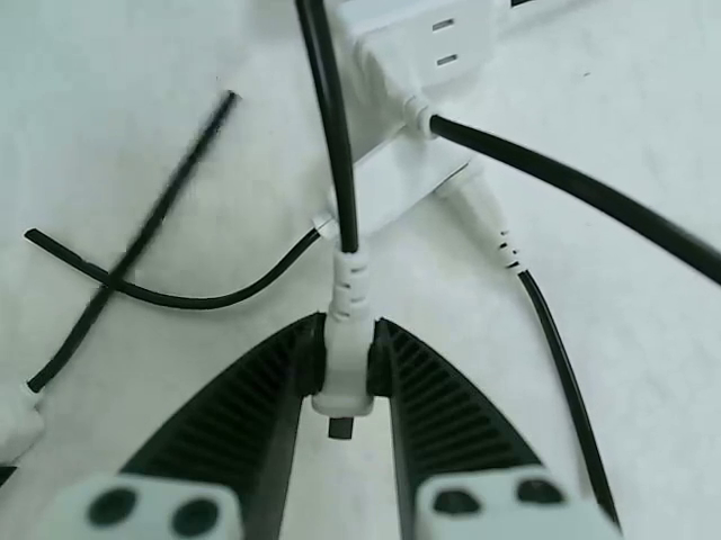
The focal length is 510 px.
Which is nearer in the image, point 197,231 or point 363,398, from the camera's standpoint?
point 363,398

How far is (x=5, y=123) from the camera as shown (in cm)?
20.4

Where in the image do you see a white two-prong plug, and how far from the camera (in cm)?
(340,388), 13.0 cm

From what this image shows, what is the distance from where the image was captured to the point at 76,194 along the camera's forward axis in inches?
7.66

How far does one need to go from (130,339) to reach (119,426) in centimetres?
3.1

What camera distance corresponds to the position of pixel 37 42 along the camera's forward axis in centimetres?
20.8

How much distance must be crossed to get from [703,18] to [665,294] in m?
0.098

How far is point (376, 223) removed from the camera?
156 millimetres

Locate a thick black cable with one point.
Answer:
(585, 191)

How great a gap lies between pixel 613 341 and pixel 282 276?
112 millimetres

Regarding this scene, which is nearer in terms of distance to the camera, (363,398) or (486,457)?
(486,457)

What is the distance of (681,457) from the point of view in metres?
0.155

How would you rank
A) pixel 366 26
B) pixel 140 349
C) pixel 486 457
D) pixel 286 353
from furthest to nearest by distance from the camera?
pixel 140 349 → pixel 366 26 → pixel 286 353 → pixel 486 457

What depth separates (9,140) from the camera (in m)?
0.202

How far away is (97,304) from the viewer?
0.185 m

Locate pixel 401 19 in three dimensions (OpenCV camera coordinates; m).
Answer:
(0.009, -0.076, 0.155)

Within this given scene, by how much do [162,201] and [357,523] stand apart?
0.132m

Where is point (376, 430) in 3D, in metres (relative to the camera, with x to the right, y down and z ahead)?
(0.002, 0.053, 0.168)

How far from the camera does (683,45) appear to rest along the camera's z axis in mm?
174
